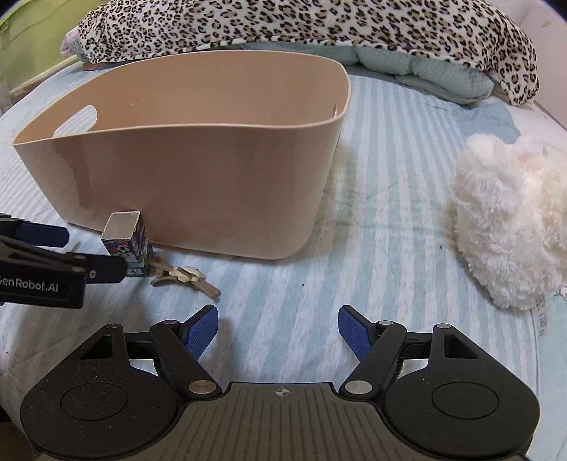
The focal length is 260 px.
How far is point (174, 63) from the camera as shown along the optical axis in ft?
0.793

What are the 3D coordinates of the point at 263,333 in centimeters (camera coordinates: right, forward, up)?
(-1.2, 17.0, -5.6)

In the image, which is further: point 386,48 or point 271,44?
point 271,44

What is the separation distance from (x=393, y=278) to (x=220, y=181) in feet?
0.493

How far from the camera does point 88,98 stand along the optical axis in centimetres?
21.8

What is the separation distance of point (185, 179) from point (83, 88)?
0.250 meters

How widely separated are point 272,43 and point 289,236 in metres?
0.600

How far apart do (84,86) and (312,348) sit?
0.367m

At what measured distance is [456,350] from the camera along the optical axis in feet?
0.241

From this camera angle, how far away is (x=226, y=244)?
185 millimetres

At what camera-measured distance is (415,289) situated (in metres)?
0.193

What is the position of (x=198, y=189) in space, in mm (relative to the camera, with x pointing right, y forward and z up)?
(-46, 140, 33)

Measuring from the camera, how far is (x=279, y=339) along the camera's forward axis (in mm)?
169

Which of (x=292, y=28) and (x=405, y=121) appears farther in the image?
(x=292, y=28)

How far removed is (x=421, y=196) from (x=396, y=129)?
0.161 meters

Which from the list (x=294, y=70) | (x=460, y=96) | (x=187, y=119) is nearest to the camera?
(x=294, y=70)

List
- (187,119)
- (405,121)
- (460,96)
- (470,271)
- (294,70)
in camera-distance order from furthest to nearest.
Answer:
(460,96), (405,121), (187,119), (294,70), (470,271)

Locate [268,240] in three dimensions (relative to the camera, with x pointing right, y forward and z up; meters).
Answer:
(-0.009, 0.176, 0.005)

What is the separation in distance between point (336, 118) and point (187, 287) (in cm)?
15.1

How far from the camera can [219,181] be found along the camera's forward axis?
0.134 meters

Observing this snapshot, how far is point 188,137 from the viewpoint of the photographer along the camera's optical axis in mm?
110

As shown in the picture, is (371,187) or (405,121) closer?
(371,187)

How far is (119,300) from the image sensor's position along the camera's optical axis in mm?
174
